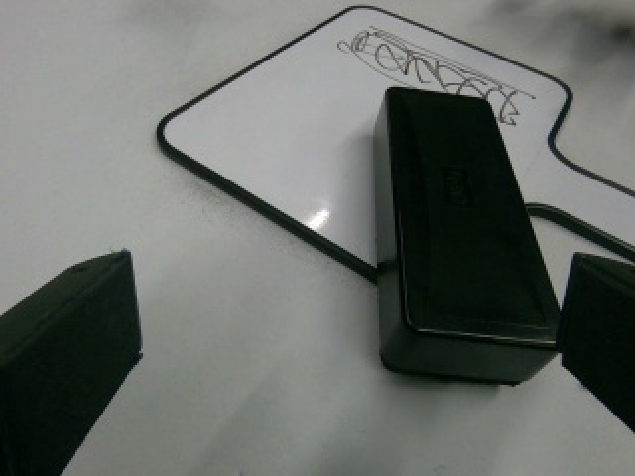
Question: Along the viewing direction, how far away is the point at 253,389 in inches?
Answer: 5.4 inches

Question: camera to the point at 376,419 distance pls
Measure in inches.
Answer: 5.3 inches

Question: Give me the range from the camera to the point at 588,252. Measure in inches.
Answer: 7.4 inches

